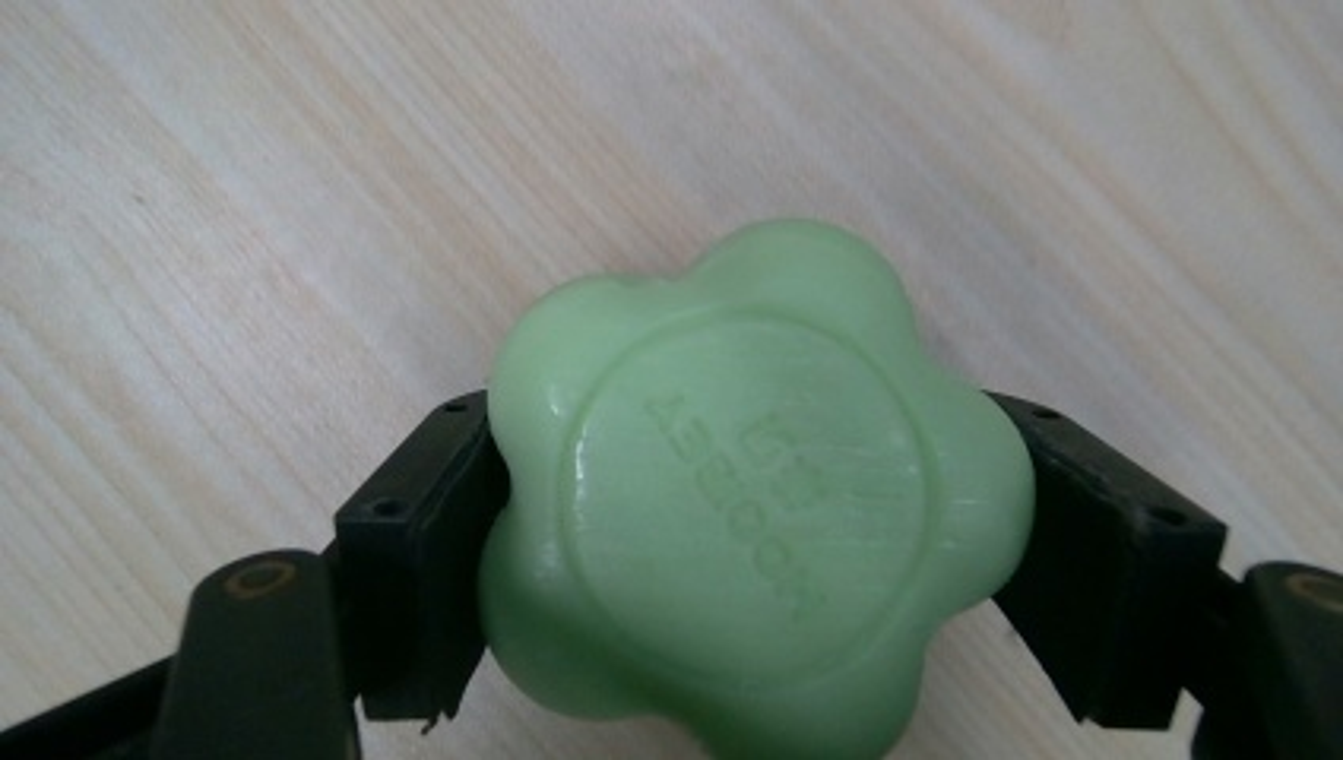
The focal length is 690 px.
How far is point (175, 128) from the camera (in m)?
0.118
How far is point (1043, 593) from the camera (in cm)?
7.9
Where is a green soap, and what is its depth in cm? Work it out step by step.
Location: (768, 514)
Endpoints: (514, 489), (1031, 489)
Span in the image = 1031 - 514 = 517 px
Real span ≈ 5.5 cm
Distance = focal length * real span / span in the image = 690 * 5.5 / 517 = 7.3 cm
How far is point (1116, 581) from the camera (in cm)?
6.7
